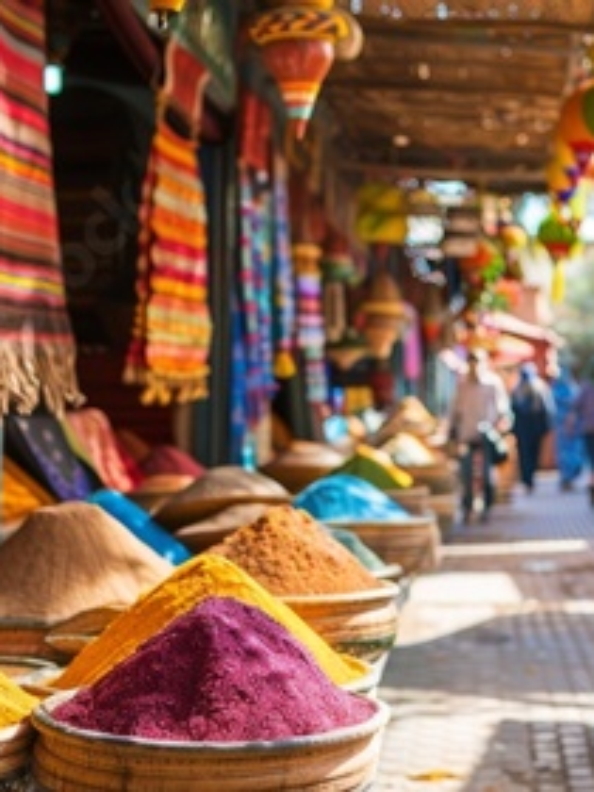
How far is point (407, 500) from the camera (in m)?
6.973
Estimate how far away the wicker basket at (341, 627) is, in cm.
377.9
